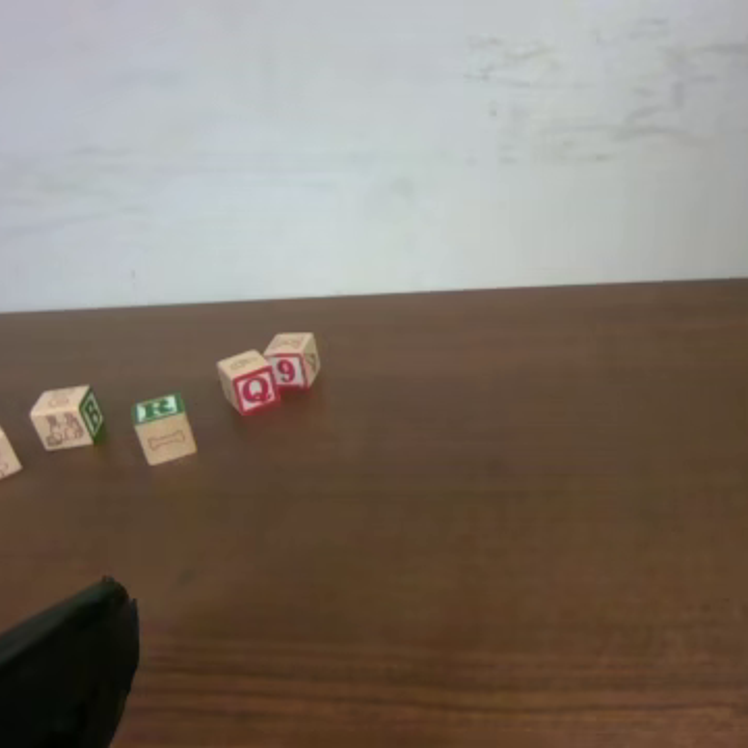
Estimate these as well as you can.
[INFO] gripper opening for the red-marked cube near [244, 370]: 3.3 cm
